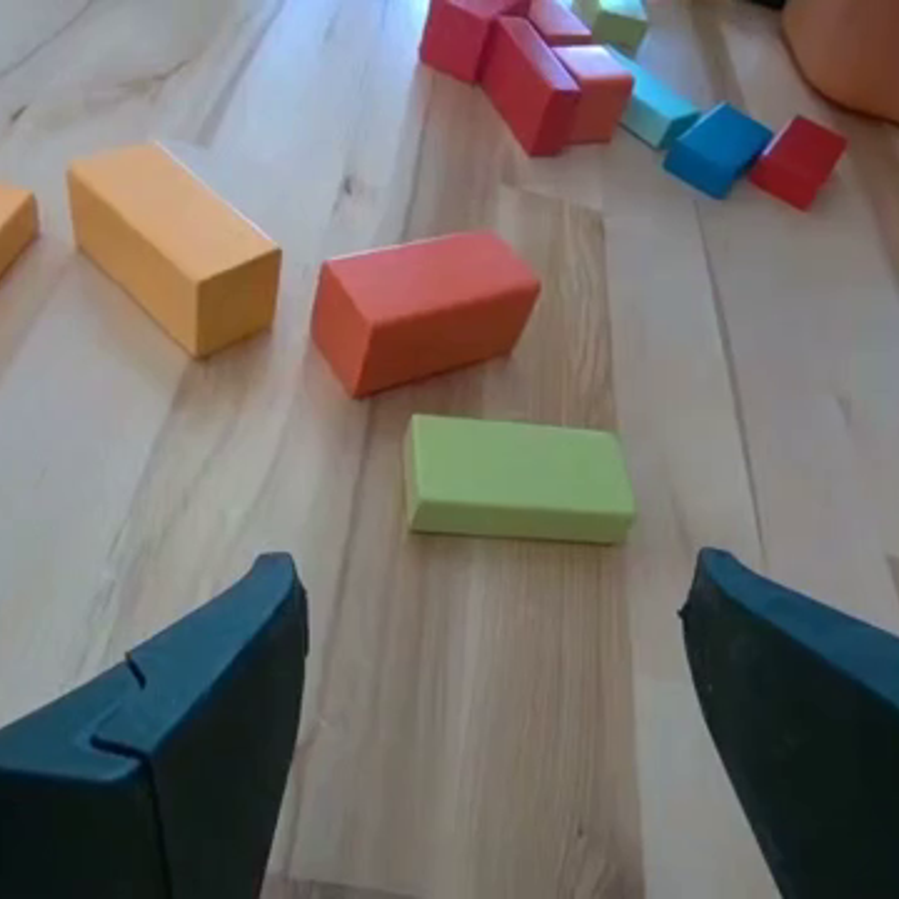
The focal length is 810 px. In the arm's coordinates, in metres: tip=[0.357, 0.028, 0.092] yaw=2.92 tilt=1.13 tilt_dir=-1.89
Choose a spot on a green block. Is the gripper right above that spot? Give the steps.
Green block: at (518, 480)
Going straight down, the gripper lands at: (389, 818)
Error right in the image ~ 0.029 m
Error up in the image ~ 0.081 m
Image right, in the arm's axes = (cos(yaw), sin(yaw)) = (cos(2.92), sin(2.92)) = (-0.976, 0.220)
Image up, in the arm's axes = (-sin(yaw), cos(yaw)) = (-0.220, -0.976)
Move = error right * image right + error up * image up = 0.029 * (-0.976, 0.220) + 0.081 * (-0.220, -0.976) = (-0.046, -0.073) m
Target = tip + move = (0.357, 0.028) + (-0.046, -0.073) = (0.311, -0.045) m
Distance to move = sqrt((-0.046)**2 + (-0.073)**2) = 0.086 m
Lined up (within 0.02 m)? 0.086 >= 0.02, so no
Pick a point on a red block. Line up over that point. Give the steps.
Red block: at (425, 310)
Going straight down, the gripper lands at: (389, 818)
Error right in the image ~ 0.000 m
Error up in the image ~ 0.123 m
Image right, in the arm's axes = (cos(yaw), sin(yaw)) = (cos(2.92), sin(2.92)) = (-0.976, 0.220)
Image up, in the arm's axes = (-sin(yaw), cos(yaw)) = (-0.220, -0.976)
Move = error right * image right + error up * image up = 0.000 * (-0.976, 0.220) + 0.123 * (-0.220, -0.976) = (-0.027, -0.120) m
Target = tip + move = (0.357, 0.028) + (-0.027, -0.120) = (0.330, -0.092) m
Distance to move = sqrt((-0.027)**2 + (-0.120)**2) = 0.123 m
Already lined up (within 0.02 m)? 0.123 >= 0.02, so no
